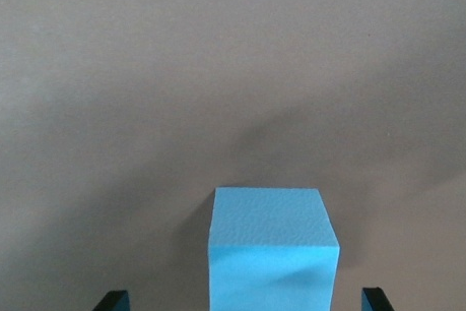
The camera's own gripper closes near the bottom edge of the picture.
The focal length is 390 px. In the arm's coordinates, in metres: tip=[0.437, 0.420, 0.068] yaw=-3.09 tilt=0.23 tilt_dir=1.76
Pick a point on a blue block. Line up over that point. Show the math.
Blue block: at (270, 268)
Where the gripper would land: (246, 288)
Offset right in the image ≈ 0.011 m
Offset up in the image ≈ 0.009 m
Image right, in the arm's axes = (cos(yaw), sin(yaw)) = (cos(-3.09), sin(-3.09)) = (-0.999, -0.052)
Image up, in the arm's axes = (-sin(yaw), cos(yaw)) = (0.052, -0.999)
Move = offset right × image right + offset up × image up = 0.011 × (-0.999, -0.052) + 0.009 × (0.052, -0.999) = (-0.011, -0.010) m
New position = tip + move = (0.437, 0.420) + (-0.011, -0.010) = (0.426, 0.410) m
Distance to move = √((-0.011)² + (-0.010)²) = 0.015 m
Lined up before moving (within 0.02 m)? 0.015 < 0.02, so yes
